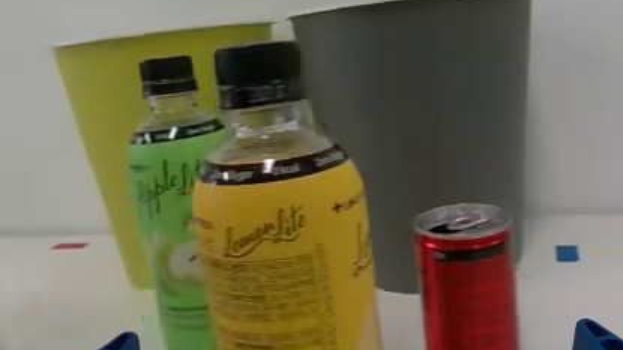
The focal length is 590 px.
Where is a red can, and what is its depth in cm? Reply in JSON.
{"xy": [469, 305], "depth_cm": 30.2}
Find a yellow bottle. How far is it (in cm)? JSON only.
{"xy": [297, 322], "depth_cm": 19.8}
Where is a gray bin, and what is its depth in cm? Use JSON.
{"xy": [434, 113], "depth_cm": 42.9}
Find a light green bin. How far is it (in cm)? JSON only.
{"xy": [111, 125], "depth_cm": 49.3}
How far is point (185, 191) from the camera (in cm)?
33.3
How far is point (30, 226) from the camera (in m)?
0.771
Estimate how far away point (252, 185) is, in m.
0.191
